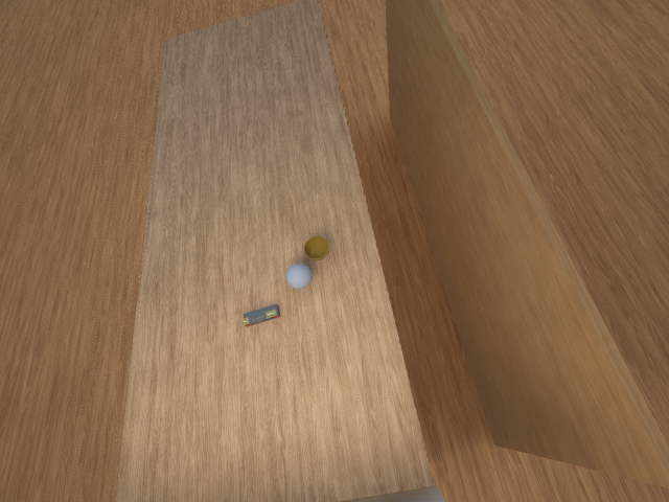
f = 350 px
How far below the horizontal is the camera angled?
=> 62 degrees
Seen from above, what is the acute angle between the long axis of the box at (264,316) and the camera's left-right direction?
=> 14 degrees
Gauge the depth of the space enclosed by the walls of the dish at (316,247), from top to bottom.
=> 2.7 centimetres
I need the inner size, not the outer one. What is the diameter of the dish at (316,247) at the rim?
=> 6.7 centimetres
